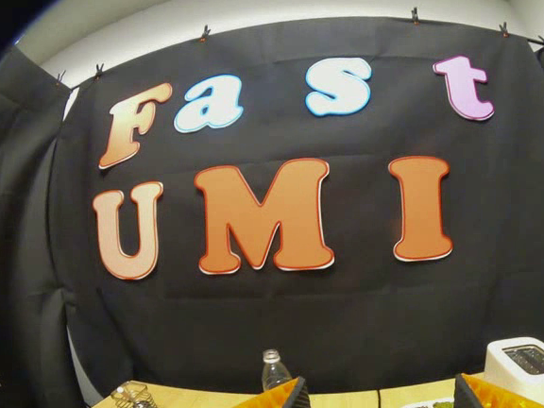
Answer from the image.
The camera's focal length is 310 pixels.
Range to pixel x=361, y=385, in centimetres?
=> 64.2 centimetres or so.
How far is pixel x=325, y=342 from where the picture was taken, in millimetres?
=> The camera is 685 millimetres from pixel x=325, y=342.
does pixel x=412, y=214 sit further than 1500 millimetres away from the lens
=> Nope.
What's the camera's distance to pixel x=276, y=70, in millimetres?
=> It's roughly 865 millimetres from the lens.
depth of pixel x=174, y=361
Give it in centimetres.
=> It's roughly 78.1 centimetres from the lens.
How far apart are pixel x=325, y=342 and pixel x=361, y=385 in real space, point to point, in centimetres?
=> Roughly 18.0 centimetres.
